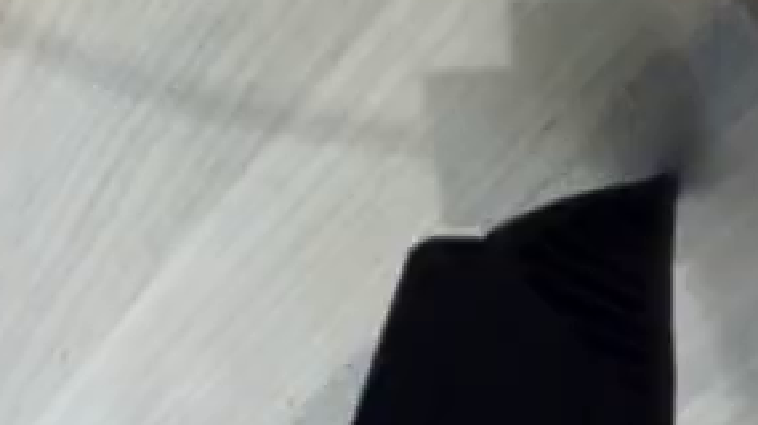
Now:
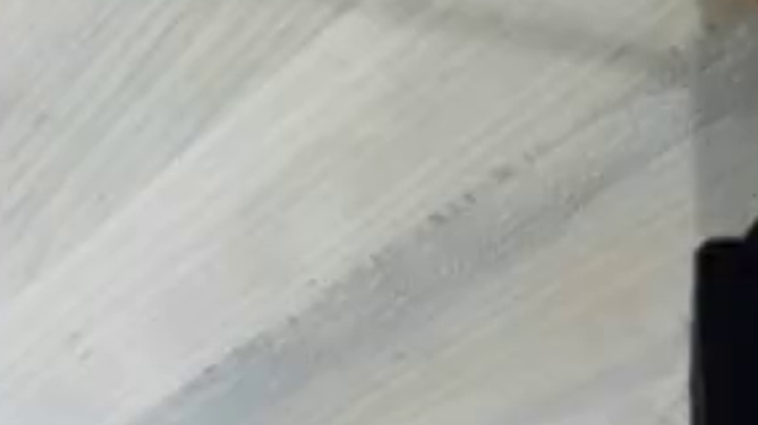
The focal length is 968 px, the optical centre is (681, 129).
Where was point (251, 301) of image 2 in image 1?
out of view
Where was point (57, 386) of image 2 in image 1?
out of view
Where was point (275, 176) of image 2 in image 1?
[234, 305]
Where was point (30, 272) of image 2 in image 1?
out of view
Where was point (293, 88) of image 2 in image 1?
[237, 217]
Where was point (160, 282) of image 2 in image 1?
out of view
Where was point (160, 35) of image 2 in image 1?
[97, 189]
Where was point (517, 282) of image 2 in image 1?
hidden
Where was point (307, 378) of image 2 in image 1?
out of view
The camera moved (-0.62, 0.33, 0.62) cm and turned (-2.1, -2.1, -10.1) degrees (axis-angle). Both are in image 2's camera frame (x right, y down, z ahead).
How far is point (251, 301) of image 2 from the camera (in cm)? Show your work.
Match in image 1: out of view, so can't triangulate
Estimated depth ~ 23.4 cm
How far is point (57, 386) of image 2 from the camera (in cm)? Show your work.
Match in image 1: out of view, so can't triangulate
Estimated depth ~ 25.5 cm
